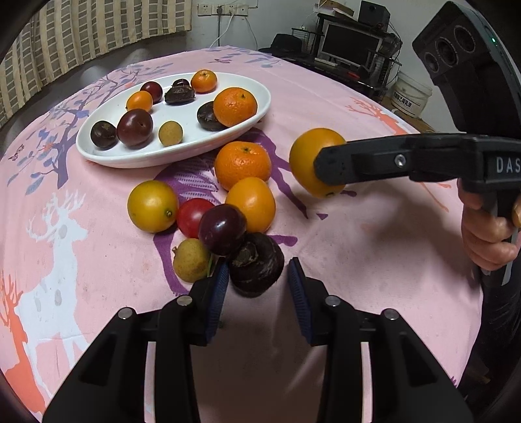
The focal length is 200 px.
Q: Camera-frame coordinates of the dark plum (x right, y down, z forward), in centimetres?
A: [-1.7, 0.8, 9.4]
Q: Please provide the camera-relative position of the tan longan as an (x, y, z) triple in centimetres, using the convention x right, y down, z forward.
A: [-3.7, 2.6, 10.5]
Q: x, y, z in centimetres of the mandarin relative to the camera (x right, y down, z forward)?
A: [-1.0, -3.5, 14.1]
Q: With axes x right, y down, z forward, give the vector in centimetres that goes from the camera to the dark chestnut.
A: [0.0, 3.3, 10.2]
